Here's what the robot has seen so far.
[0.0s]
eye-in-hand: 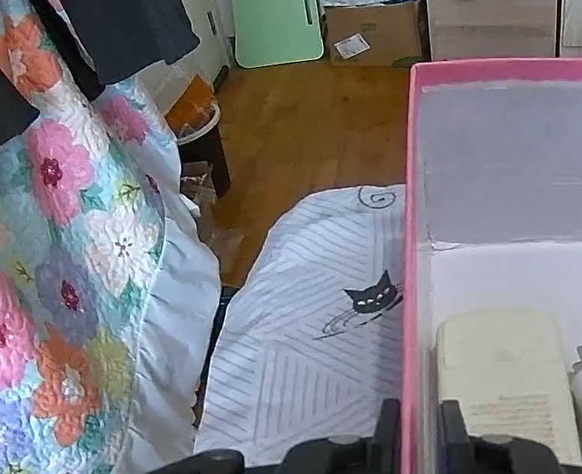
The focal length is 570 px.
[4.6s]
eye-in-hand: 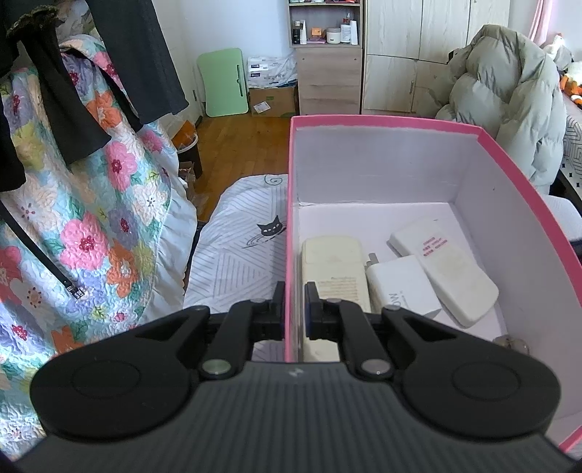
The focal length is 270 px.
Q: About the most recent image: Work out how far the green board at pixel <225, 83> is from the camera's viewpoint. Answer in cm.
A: 200.6 centimeters.
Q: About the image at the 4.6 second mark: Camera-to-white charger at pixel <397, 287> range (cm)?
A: 20.3 centimeters.
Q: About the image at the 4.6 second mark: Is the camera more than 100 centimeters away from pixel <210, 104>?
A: Yes.
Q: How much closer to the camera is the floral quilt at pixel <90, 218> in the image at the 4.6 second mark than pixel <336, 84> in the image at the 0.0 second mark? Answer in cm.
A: 155.0 centimeters.
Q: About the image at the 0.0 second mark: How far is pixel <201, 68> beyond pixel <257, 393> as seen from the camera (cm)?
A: 193.9 centimeters.
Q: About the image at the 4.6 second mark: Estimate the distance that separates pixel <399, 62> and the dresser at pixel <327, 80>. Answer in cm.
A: 53.5 centimeters.
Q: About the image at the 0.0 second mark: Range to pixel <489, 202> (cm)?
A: 27.3 centimeters.
